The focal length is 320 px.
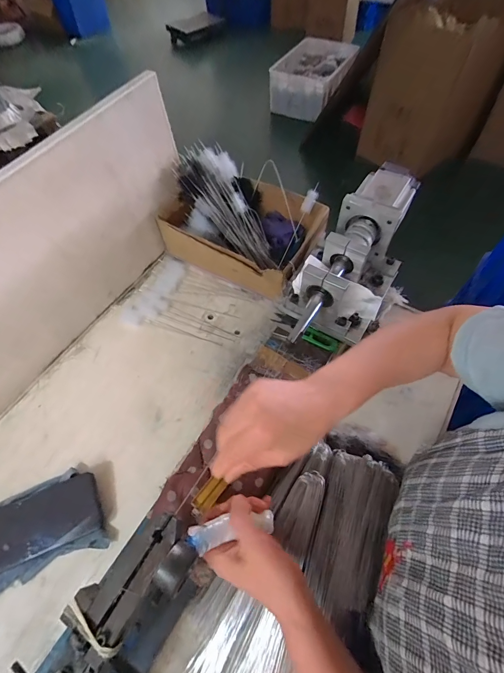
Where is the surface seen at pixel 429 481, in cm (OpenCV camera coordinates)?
(16.4, 13.4, 29.5)

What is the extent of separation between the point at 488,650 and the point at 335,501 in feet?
0.754

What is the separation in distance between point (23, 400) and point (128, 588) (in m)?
0.393

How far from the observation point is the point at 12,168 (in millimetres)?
413

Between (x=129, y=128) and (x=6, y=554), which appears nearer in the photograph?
(x=6, y=554)

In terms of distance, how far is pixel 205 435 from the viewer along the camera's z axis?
431 mm

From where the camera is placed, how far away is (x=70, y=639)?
260 mm

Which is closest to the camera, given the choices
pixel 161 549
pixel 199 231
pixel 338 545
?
pixel 161 549

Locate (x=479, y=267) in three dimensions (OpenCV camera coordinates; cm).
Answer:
(62.3, -18.8, 88.1)

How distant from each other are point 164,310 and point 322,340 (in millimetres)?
304

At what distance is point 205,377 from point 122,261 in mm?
277

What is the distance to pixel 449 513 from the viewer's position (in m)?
0.256

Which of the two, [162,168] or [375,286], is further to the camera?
[162,168]

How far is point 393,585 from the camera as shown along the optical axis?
0.904 ft

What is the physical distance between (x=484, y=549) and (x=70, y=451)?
52.3 cm

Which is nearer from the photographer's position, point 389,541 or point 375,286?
point 389,541

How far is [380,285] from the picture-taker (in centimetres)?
52.4

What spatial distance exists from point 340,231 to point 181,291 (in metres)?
0.318

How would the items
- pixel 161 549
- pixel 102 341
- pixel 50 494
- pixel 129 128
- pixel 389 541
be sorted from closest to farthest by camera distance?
pixel 161 549 → pixel 389 541 → pixel 50 494 → pixel 129 128 → pixel 102 341

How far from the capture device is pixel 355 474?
421 millimetres

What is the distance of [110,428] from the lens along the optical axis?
20.07 inches

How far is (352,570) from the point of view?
37.9 cm

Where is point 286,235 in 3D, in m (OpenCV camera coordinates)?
(0.068, -0.197, 0.635)
